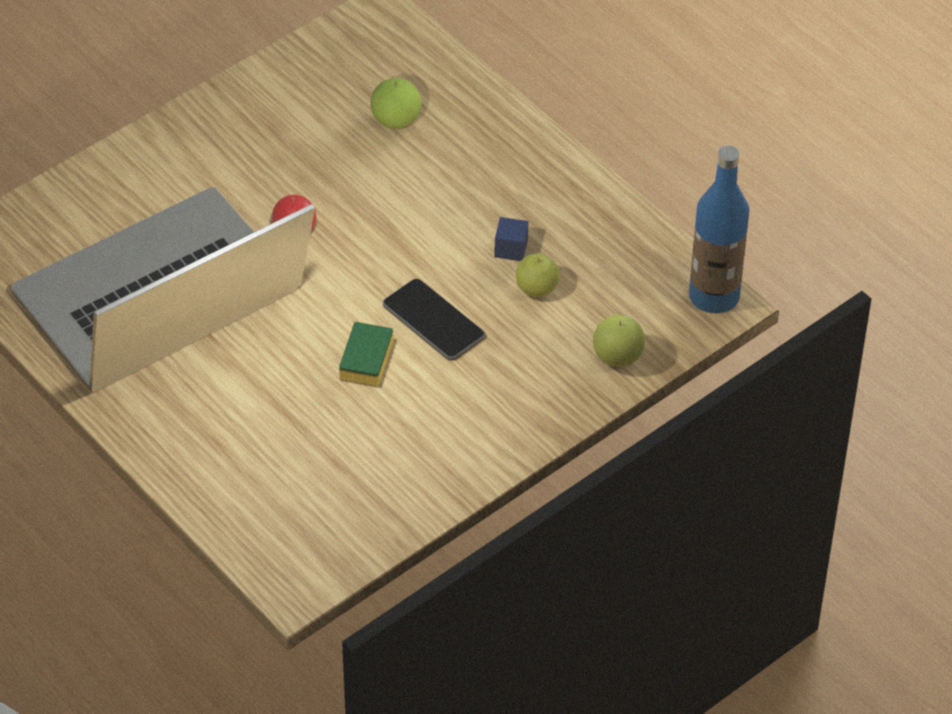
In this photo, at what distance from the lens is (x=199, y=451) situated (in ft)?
14.309

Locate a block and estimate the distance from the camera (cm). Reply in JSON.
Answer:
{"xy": [511, 239], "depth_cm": 456.6}

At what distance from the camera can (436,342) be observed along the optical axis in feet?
14.708

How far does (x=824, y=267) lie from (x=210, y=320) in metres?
1.423

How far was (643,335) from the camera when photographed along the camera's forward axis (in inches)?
174.86

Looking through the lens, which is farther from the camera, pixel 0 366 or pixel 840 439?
pixel 0 366

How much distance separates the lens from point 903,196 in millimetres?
5582

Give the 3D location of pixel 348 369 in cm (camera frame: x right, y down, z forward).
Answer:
(-18.3, 1.8, 442.3)

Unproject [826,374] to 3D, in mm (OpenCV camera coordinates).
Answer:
(499, 25, 4398)

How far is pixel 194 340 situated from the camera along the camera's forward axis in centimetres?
448.7

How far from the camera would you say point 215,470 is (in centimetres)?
433.9

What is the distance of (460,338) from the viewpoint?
4488 millimetres

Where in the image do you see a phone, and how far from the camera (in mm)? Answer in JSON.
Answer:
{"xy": [434, 319], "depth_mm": 4511}

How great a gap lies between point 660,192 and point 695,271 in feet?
3.625

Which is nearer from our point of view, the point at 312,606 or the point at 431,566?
the point at 312,606

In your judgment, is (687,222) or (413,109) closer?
(413,109)

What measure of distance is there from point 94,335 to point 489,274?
632mm

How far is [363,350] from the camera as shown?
444.5 cm

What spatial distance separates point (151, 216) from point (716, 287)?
85.6 centimetres
